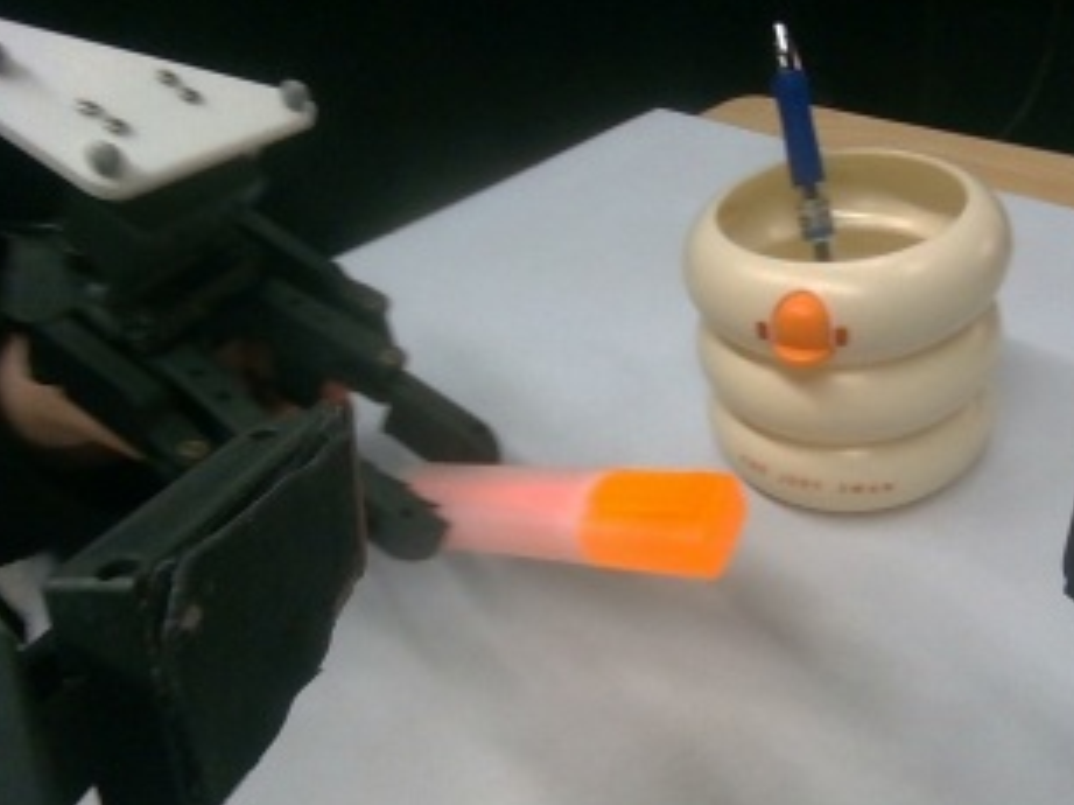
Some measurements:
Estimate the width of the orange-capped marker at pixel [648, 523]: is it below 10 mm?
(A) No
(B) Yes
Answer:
(A)
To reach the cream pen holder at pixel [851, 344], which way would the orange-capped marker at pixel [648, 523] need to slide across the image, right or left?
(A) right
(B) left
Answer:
(A)
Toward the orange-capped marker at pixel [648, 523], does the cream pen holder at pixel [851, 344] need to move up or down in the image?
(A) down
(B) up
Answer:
(A)
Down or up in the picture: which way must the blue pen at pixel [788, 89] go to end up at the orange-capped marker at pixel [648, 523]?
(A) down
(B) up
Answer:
(A)
